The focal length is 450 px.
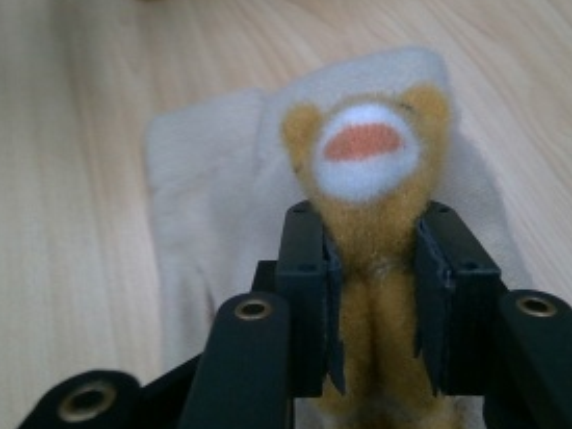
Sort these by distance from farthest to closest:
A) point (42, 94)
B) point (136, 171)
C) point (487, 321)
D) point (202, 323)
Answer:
1. point (42, 94)
2. point (136, 171)
3. point (202, 323)
4. point (487, 321)

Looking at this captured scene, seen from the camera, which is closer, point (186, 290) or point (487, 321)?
point (487, 321)

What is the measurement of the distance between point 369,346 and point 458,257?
0.029 meters

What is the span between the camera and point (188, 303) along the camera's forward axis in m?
0.233

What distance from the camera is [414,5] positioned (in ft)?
1.018

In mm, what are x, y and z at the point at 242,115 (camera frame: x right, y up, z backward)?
(-26, 61, -281)

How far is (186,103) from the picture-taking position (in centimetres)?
29.1

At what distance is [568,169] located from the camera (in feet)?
0.797

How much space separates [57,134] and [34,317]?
0.115 metres

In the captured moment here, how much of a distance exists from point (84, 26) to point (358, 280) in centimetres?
32.0

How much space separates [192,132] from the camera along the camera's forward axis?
28.0cm

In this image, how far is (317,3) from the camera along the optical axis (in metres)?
0.319

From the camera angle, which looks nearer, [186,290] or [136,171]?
[186,290]

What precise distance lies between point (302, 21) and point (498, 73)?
137 millimetres

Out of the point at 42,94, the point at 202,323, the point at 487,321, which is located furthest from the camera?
the point at 42,94

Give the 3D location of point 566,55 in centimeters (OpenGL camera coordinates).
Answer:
(18.5, 10.5, -27.9)

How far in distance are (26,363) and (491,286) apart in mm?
230

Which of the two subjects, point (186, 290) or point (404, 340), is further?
point (186, 290)

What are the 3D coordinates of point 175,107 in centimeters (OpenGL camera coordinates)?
(-6.9, 6.8, -29.0)

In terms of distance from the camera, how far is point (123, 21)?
329 mm

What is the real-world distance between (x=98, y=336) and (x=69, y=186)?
9.3 centimetres

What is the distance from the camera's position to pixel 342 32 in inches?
12.01

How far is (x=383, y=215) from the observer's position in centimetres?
9.3
